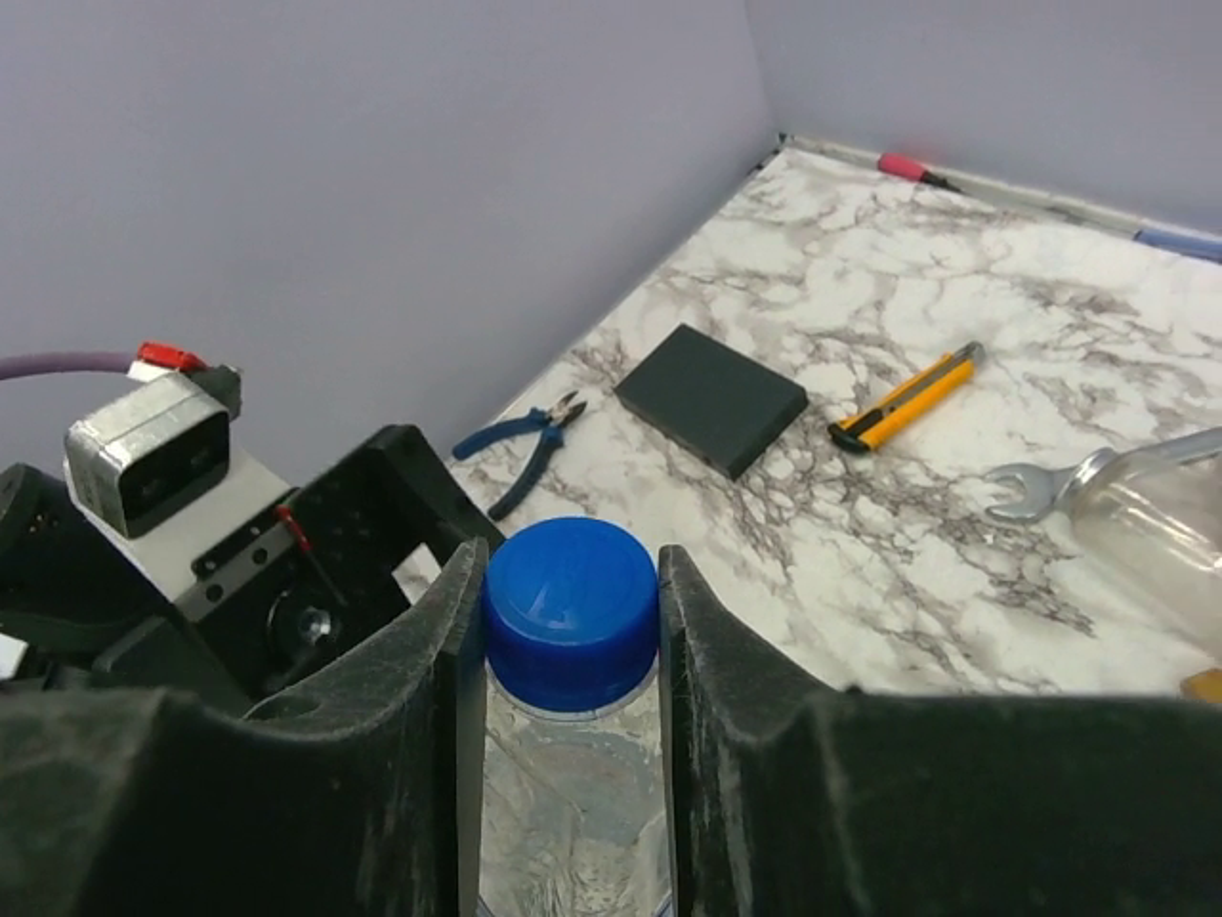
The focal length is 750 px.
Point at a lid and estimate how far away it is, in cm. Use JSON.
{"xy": [569, 583], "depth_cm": 12.0}
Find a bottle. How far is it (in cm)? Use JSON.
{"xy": [1148, 514], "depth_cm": 50.7}
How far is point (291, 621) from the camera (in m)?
0.269
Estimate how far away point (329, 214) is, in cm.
64.3
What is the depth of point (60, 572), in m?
0.272
